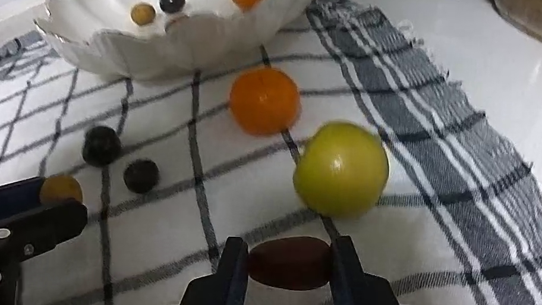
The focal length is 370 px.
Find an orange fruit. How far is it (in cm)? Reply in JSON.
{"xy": [264, 97], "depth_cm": 22.2}
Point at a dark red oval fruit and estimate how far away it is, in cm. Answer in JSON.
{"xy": [298, 263], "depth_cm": 11.6}
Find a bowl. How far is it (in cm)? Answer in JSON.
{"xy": [82, 22], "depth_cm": 33.7}
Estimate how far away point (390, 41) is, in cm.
31.9
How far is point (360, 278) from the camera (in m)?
0.092
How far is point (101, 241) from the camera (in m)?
0.183
